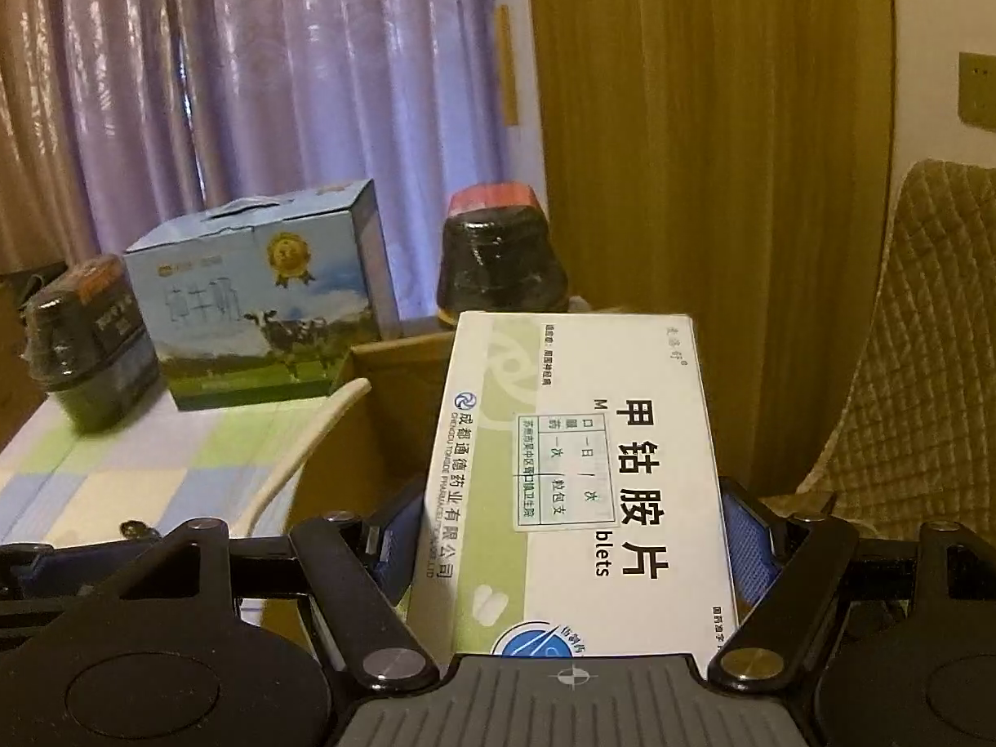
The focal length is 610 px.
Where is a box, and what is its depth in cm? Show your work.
Pixel: (571, 533)
Opposite edges: (427, 485), (719, 494)
Apparent size = √((719 − 427)² + (494 − 485)²) = 292 px
True size ≈ 6.3 cm
Distance from the camera = focal length × true size ÷ apparent size = 610 × 6.3 ÷ 292 = 13.2 cm
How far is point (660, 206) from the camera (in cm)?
75.7
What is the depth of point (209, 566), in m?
0.070
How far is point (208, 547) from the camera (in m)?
0.075
